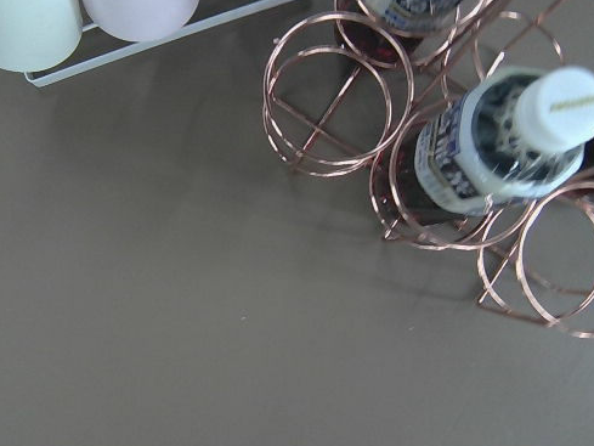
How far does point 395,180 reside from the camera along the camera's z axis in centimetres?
33.4

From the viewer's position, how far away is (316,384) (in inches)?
17.03

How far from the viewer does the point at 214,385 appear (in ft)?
1.41

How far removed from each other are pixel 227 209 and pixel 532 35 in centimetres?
27.6

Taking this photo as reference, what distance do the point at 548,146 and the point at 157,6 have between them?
225 mm

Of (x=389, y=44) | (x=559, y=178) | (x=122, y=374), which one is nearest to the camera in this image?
(x=559, y=178)

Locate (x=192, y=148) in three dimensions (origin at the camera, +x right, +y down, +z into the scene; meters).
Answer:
(-0.081, -0.058, 0.437)

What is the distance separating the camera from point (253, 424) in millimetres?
428

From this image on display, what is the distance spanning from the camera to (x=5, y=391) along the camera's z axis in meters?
0.42

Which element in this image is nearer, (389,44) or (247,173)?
(389,44)

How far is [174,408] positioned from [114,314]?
3.36 inches

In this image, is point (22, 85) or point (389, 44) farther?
point (22, 85)

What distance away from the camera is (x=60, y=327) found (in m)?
0.42

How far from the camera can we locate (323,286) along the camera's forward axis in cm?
43.7

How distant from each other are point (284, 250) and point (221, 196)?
6.5cm

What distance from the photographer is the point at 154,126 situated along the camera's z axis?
1.431ft

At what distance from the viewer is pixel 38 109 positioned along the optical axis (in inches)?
17.02

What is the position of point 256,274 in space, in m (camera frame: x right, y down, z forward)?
(-0.031, 0.039, 0.434)

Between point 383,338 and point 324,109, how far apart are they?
182mm

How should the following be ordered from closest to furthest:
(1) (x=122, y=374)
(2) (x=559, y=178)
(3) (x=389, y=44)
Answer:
(2) (x=559, y=178) → (3) (x=389, y=44) → (1) (x=122, y=374)

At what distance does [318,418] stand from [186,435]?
0.10m

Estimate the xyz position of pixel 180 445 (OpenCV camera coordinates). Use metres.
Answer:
(-0.088, 0.169, 0.424)
